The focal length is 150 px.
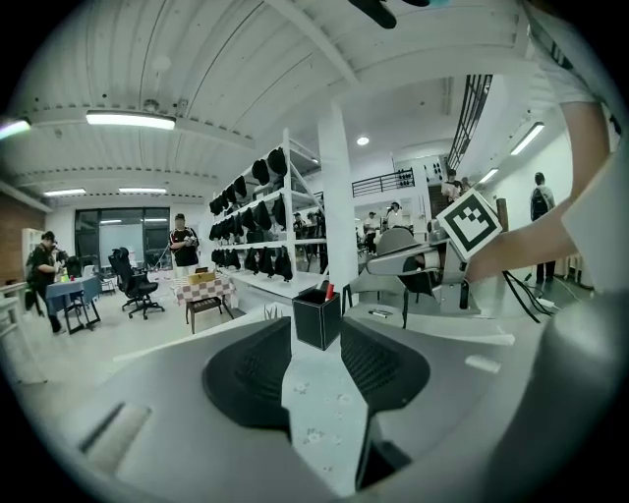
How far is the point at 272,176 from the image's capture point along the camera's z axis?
136.9 centimetres

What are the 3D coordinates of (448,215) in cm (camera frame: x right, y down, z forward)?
(15.8, -3.9, 13.9)

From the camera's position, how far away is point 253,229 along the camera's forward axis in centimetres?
143.6

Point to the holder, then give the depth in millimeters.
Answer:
[316,319], 310 millimeters

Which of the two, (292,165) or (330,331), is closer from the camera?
(330,331)

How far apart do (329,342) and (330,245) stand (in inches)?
44.45

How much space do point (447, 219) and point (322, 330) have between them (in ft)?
1.008

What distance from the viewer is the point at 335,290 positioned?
4.610ft

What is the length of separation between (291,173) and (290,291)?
1017 mm

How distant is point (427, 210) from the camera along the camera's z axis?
7.735 feet

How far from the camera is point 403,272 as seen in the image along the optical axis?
193 mm

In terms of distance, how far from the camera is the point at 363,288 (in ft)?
4.054

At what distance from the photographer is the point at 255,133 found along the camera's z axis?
1.968 m

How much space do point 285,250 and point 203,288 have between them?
42.91 inches

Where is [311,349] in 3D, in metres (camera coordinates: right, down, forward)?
(-0.010, 0.243, 0.315)

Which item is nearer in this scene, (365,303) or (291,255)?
(291,255)

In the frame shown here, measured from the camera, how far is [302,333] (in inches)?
13.48
